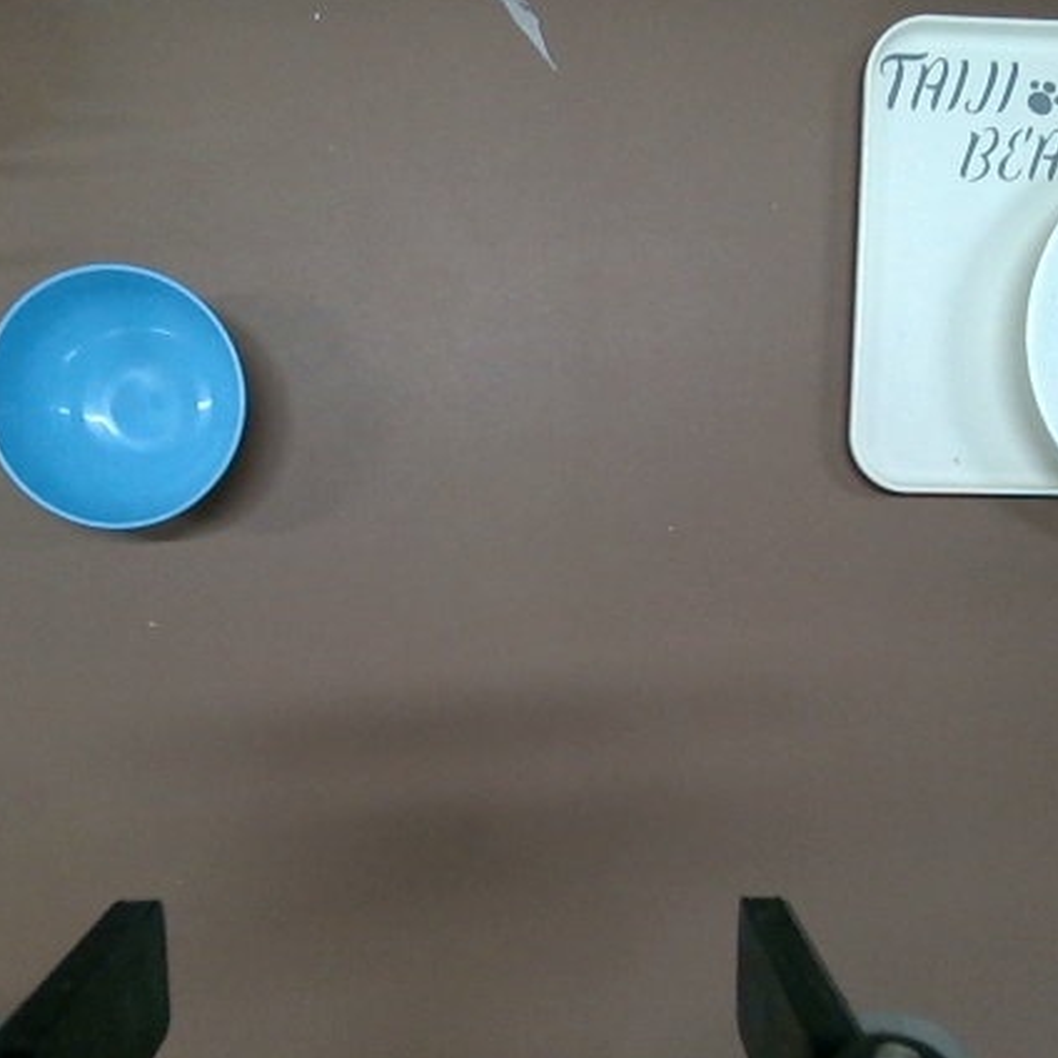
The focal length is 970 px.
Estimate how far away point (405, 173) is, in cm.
53.8
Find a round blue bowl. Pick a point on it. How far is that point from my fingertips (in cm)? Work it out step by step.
Where the fingertips would meet: at (455, 918), depth ~ 16.4 cm
Round blue bowl: at (113, 395), depth ~ 53.2 cm
Forward = object depth - fingertip depth = 53.2 - 16.4 = 36.8 cm
Right of the fingertips ~ -21.2 cm
Down from the fingertips ~ -14.9 cm
Distance = sqrt(forward**2 + right**2 + down**2) = sqrt(36.8**2 + (-21.2)**2 + (-14.9)**2) = 45.0 cm
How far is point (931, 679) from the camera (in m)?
0.572
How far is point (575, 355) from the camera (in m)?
0.549
